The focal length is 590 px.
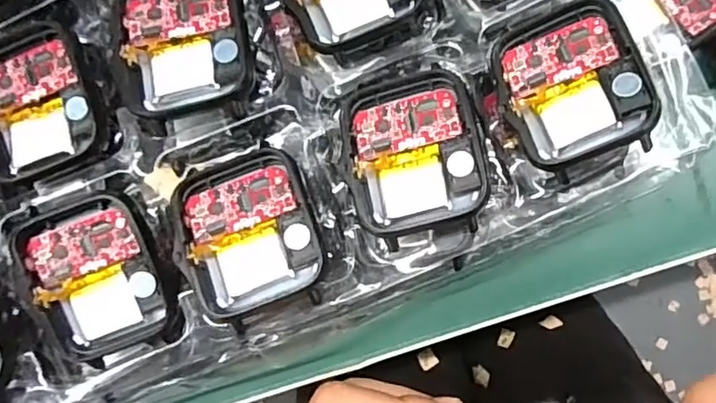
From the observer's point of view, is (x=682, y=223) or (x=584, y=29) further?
(x=682, y=223)

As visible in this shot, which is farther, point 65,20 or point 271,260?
point 65,20

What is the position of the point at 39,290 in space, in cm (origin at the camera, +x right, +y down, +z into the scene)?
(-8.9, 2.5, 17.8)

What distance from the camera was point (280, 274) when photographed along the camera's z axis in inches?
6.48

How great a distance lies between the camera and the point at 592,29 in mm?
157

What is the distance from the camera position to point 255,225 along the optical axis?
17.0 cm

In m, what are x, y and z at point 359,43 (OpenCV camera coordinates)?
(0.001, -0.046, 0.172)

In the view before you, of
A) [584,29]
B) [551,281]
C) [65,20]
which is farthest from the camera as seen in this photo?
[551,281]

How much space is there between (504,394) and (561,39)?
394mm

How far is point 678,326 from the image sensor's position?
84.6cm

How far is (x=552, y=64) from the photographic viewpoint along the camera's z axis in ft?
0.523

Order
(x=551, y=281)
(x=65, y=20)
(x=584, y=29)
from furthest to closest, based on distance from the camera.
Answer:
(x=551, y=281) > (x=65, y=20) > (x=584, y=29)

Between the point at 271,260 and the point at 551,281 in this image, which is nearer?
the point at 271,260

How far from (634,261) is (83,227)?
18.1cm

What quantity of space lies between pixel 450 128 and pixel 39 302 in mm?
126

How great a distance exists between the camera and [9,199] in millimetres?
185

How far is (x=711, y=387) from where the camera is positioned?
0.147 metres

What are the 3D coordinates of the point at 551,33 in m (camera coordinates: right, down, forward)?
(0.055, -0.047, 0.161)

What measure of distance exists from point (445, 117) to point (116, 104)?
0.095m

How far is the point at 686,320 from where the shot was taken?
0.845 meters

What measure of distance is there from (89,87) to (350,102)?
0.252 feet

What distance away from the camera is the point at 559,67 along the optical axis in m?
0.159
